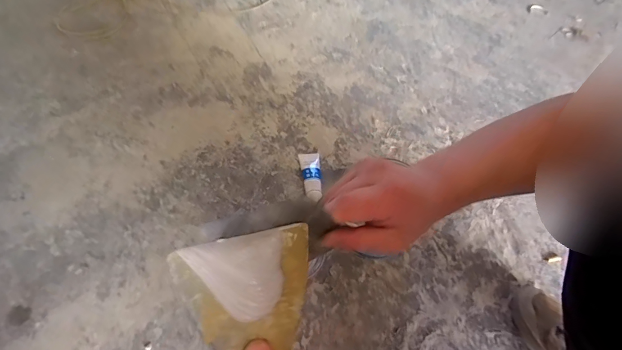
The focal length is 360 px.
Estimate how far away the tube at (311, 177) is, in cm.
85.8
